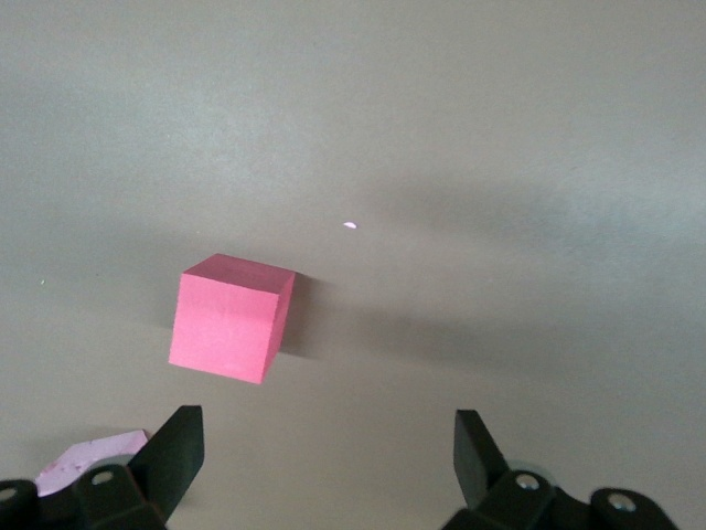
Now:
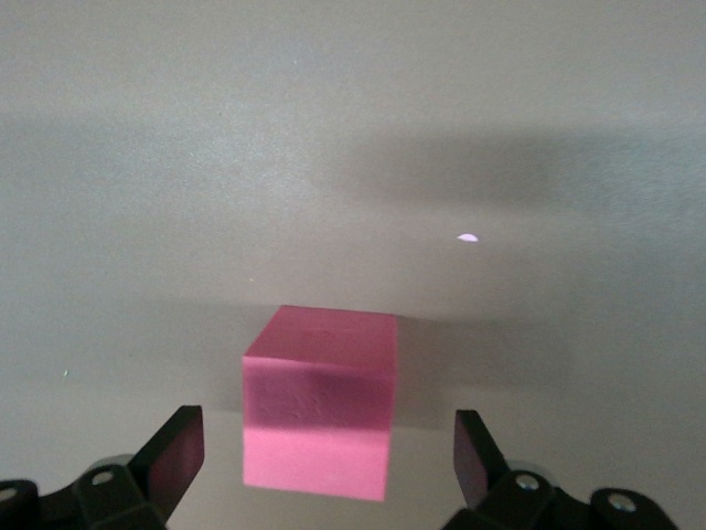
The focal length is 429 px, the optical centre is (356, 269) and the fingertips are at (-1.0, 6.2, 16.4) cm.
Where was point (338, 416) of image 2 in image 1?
[239, 323]
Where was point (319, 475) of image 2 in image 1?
[221, 362]
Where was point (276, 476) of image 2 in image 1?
[191, 359]
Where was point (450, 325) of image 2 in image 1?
[330, 284]
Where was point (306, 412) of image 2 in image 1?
[218, 317]
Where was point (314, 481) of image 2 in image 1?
[217, 366]
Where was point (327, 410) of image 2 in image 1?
[233, 318]
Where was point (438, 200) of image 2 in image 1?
[333, 196]
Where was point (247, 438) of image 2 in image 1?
[176, 330]
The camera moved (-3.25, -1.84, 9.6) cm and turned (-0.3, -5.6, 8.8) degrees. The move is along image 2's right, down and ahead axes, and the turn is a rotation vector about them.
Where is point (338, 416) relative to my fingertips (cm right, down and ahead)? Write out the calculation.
Same point in image 1: (239, 323)
Lens distortion: small
Without the rotation = (239, 323) rotated by (0.3, 5.6, -8.8) degrees = (292, 333)
Shift in y = 333 − 416 = -83 px
Pixels from centre = 333 − 269 = 64 px
Depth = (focal length × move down − pixels from centre × move ahead) / shift = (429 × (-1.84) − 64 × 9.6) / (-83) = (-789.36 − 614.4) / (-83) = -1403.76 / (-83) = 16.9 cm
Right of the camera = (x − centre x) × depth / focal length = (338 − 356) × 16.9 / 429 = -0.7 cm
Down from the camera = (y − centre y) × depth / focal length = (416 − 269) × 16.9 / 429 = 5.8 cm
From the fingertips = (right, down, depth) − fingertips = (-0.7, 5.8, 16.9) − (-1.0, 6.2, 16.4) = (0.3, -0.4, 0.5) cm
Would the fingertips close on that exact spot? maybe
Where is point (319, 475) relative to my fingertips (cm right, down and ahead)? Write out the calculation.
Same point in image 1: (221, 362)
Lens distortion: small
Without the rotation = (221, 362) rotated by (0.3, 5.6, -8.8) degrees = (281, 373)
Shift in y = 373 − 475 = -102 px
Pixels from centre = 373 − 269 = 104 px
Depth = (focal length × move down − pixels from centre × move ahead) / shift = (429 × (-1.84) − 104 × 9.6) / (-102) = (-789.36 − 998.4) / (-102) = -1787.76 / (-102) = 17.5 cm
Right of the camera = (x − centre x) × depth / focal length = (319 − 356) × 17.5 / 429 = -1.5 cm
Down from the camera = (y − centre y) × depth / focal length = (475 − 269) × 17.5 / 429 = 8.4 cm
From the fingertips = (right, down, depth) − fingertips = (-1.5, 8.4, 17.5) − (-1.0, 6.2, 16.4) = (-0.5, 2.2, 1.1) cm
Would the fingertips close on that exact spot? no
